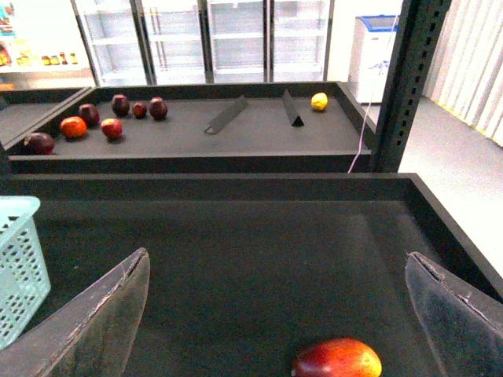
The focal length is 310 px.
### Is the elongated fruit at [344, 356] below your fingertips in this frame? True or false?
true

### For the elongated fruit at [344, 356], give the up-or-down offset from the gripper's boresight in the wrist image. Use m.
down by 0.332 meters

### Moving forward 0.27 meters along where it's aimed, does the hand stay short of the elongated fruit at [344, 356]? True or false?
false

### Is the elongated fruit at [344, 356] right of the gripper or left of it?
right

